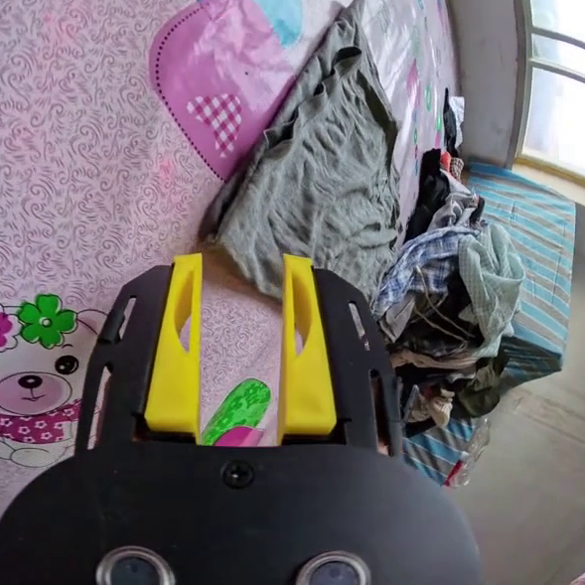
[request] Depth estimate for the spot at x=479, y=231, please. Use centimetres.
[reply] 104.7
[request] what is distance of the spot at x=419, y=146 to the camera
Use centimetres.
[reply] 86.0
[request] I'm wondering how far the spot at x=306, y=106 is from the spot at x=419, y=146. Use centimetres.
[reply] 78.6
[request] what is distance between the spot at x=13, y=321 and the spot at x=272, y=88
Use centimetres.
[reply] 31.0
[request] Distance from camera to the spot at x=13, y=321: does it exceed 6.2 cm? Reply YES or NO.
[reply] YES.
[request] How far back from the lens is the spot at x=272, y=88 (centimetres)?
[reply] 23.9
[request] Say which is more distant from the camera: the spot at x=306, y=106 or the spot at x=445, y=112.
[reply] spot at x=445, y=112
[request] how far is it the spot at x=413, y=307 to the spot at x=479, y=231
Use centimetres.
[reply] 46.1
